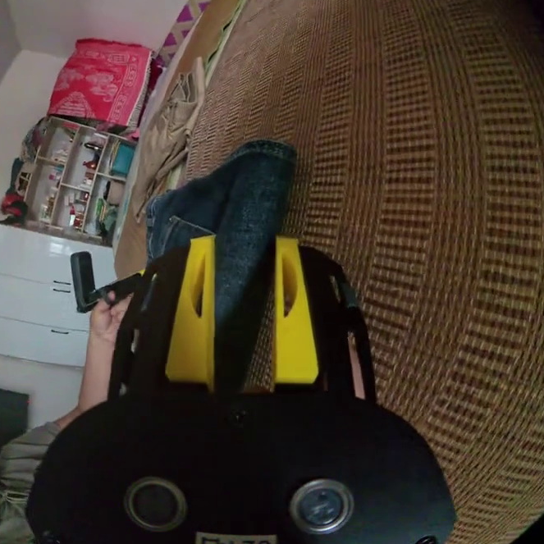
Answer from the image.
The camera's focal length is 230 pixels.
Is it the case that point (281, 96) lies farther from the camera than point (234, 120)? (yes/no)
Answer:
no
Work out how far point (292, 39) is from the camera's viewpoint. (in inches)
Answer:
roughly 9.9 in
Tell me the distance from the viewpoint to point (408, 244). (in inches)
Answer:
roughly 5.8 in
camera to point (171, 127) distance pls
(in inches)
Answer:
roughly 18.6 in
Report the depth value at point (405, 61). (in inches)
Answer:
roughly 5.3 in
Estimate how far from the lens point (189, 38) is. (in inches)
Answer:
roughly 44.9 in
